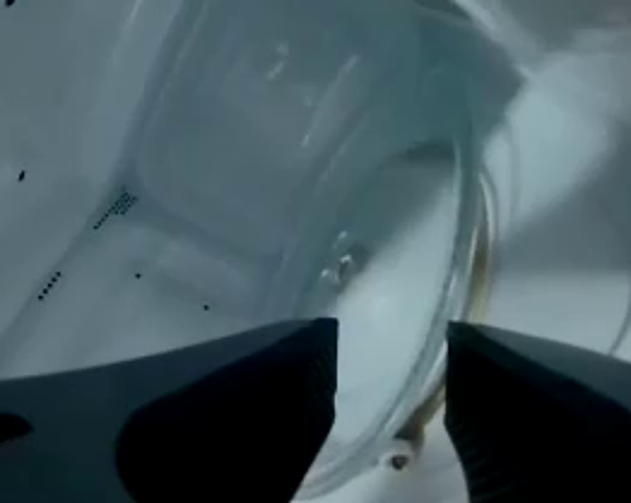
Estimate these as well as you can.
Q: Let me know the depth of the spot at pixel (249, 111).
A: 288 millimetres
Q: Work out how far the spot at pixel (254, 277) is from the camera's viewpoint.
A: 352 millimetres
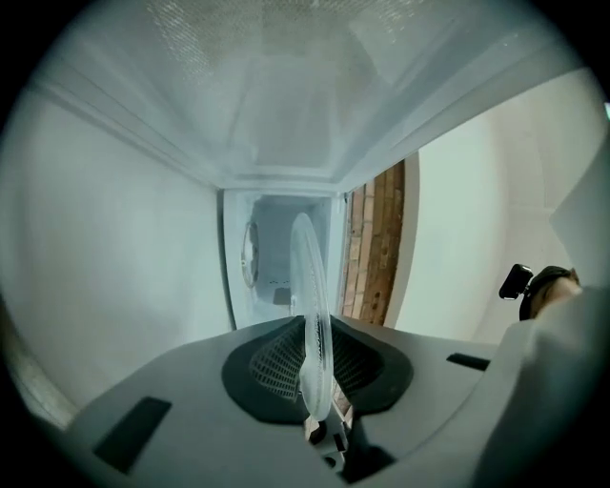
Q: Let me know the depth of the spot at pixel (438, 254).
A: 578 millimetres
Q: Work out how far the spot at pixel (329, 195) is from the camera's viewpoint.
A: 262 millimetres
